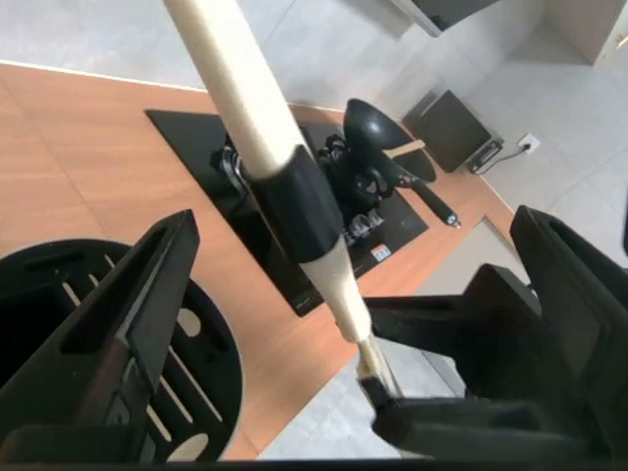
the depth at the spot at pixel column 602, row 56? ~175.6 centimetres
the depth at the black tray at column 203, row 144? ~74.2 centimetres
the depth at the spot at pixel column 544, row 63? ~189.0 centimetres
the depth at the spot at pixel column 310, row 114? ~111.2 centimetres
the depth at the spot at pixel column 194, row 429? ~21.0 centimetres
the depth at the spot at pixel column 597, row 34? ~149.6 centimetres
